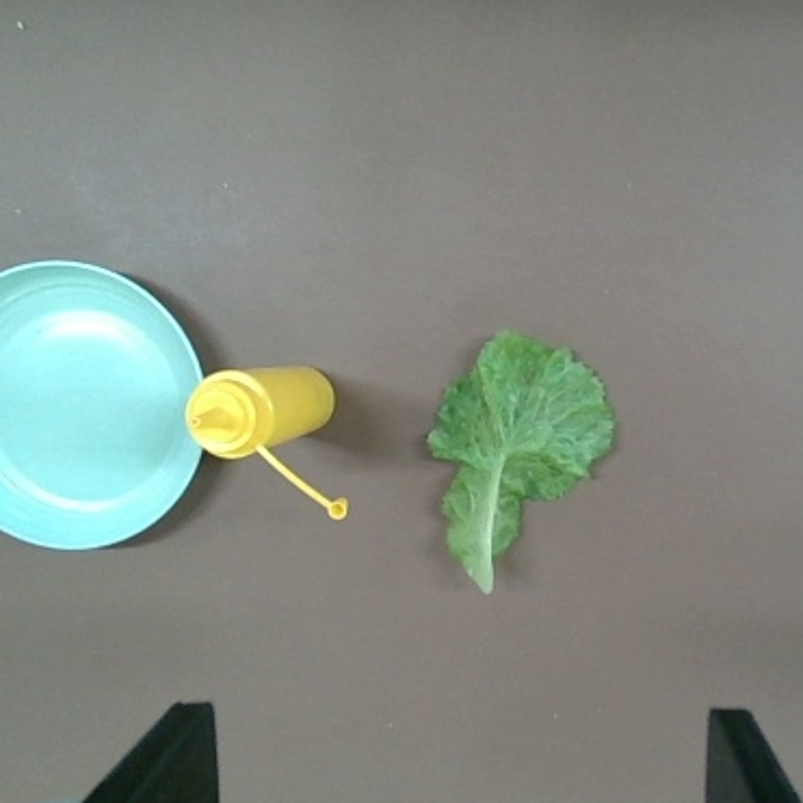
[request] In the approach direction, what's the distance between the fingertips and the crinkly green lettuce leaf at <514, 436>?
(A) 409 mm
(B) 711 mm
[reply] (A)
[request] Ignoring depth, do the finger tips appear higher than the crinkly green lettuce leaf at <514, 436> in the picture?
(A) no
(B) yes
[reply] (A)
